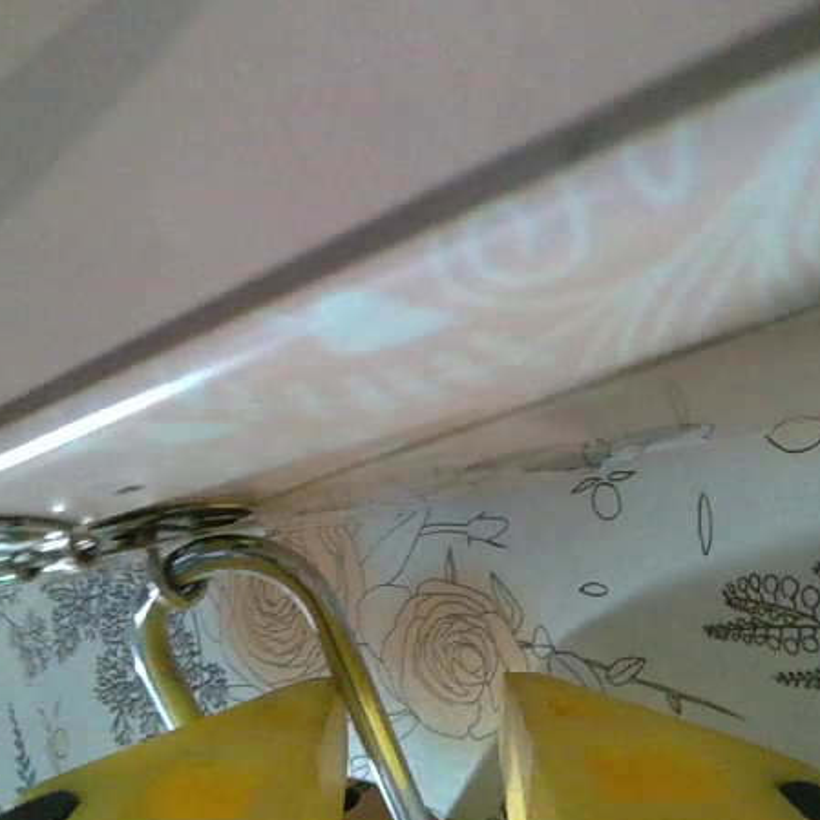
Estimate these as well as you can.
[request] gripper to the small metal hasp seen at <44, 543> move?? left right up down fwd back
Reply in plain English.
[reply] Move 34 millimeters left, 37 millimeters up and 16 millimeters back.
